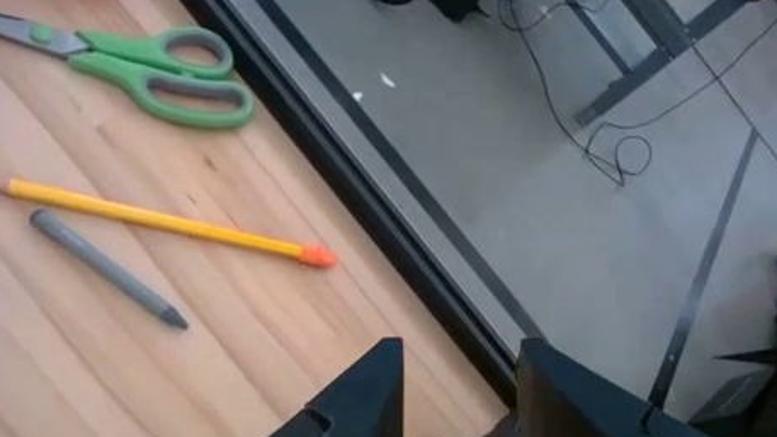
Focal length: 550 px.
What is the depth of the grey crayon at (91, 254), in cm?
25.6
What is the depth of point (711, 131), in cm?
350.9
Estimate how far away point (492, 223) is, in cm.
186.1
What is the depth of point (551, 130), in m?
2.382
